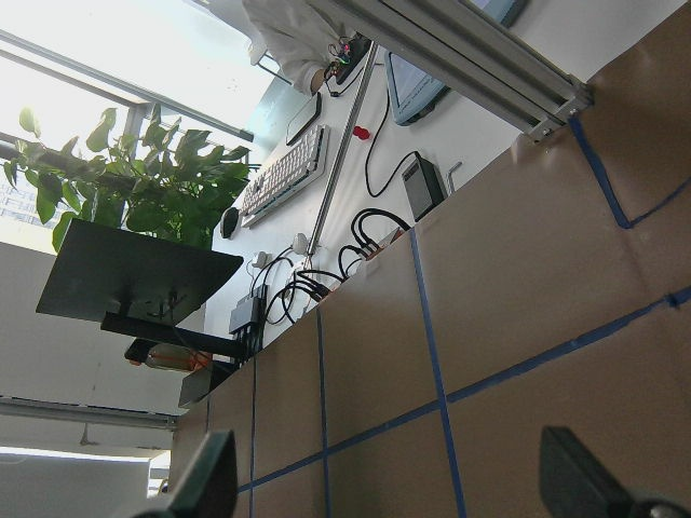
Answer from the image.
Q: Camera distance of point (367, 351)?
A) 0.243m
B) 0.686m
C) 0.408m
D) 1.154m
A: B
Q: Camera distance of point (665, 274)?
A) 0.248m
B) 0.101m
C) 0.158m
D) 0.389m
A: D
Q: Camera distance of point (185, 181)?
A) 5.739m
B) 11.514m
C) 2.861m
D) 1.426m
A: C
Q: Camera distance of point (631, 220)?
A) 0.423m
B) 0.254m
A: A
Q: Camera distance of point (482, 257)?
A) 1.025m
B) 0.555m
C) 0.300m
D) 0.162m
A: B
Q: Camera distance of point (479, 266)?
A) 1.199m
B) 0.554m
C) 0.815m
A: B
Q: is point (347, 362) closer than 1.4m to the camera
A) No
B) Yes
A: B
